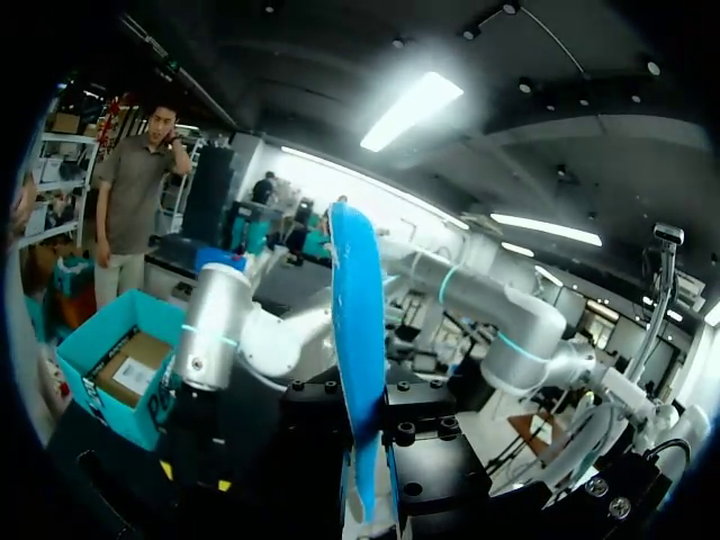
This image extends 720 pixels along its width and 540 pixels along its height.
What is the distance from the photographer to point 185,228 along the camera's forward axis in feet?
4.515

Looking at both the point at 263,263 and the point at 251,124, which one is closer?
the point at 263,263

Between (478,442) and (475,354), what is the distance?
2.979 ft

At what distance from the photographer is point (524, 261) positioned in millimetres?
5107

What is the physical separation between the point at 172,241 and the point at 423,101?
6.828 feet

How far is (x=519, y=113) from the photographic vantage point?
61.56 inches

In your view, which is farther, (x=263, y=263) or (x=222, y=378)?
(x=263, y=263)

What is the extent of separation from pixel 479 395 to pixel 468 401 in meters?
0.130

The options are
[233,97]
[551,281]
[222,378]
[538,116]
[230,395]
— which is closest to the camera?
[222,378]

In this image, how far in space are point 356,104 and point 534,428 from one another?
13.132ft

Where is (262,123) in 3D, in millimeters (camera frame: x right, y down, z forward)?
(-2170, -3211, 3869)

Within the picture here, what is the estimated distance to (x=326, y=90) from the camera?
2.575 m

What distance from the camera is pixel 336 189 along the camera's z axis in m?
4.702

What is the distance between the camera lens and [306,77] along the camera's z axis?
2300 mm

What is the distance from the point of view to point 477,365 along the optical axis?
1957 mm

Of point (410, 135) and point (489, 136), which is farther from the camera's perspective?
point (410, 135)

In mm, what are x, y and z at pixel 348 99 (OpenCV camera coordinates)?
(-261, -2520, 2693)

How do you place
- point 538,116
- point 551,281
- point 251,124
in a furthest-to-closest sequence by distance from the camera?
point 551,281, point 251,124, point 538,116

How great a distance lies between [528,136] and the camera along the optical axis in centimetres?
164.8

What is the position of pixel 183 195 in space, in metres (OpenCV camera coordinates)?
(-2.760, -1.234, 2.655)

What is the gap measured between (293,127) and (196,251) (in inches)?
159.89

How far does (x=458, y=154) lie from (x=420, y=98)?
6.518 feet

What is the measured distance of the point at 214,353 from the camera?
26.5 cm
